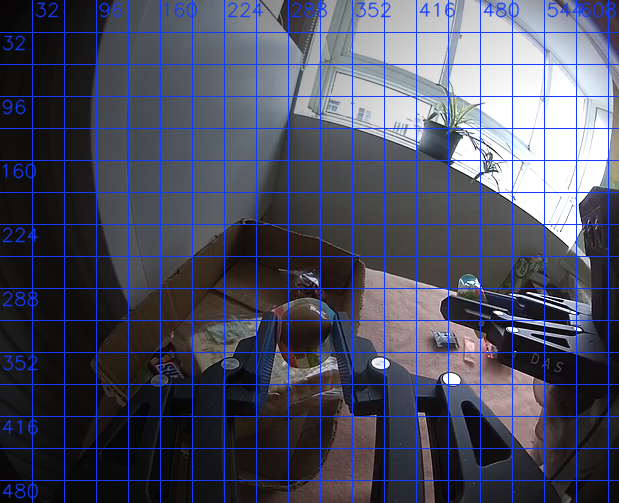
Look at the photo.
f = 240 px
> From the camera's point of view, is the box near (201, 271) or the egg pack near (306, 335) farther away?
The box.
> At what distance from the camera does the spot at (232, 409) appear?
About 2.5 inches.
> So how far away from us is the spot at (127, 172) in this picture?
About 5.5 inches.
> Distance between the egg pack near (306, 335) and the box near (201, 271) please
About 6.5 inches.
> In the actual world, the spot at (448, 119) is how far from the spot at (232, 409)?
About 34.4 inches.
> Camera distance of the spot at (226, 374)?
About 2.8 inches.
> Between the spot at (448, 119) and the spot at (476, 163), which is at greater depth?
The spot at (476, 163).
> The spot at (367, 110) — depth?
About 48.4 inches.
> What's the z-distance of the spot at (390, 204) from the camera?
About 29.5 inches.
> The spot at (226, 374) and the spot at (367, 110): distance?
About 61.0 inches.
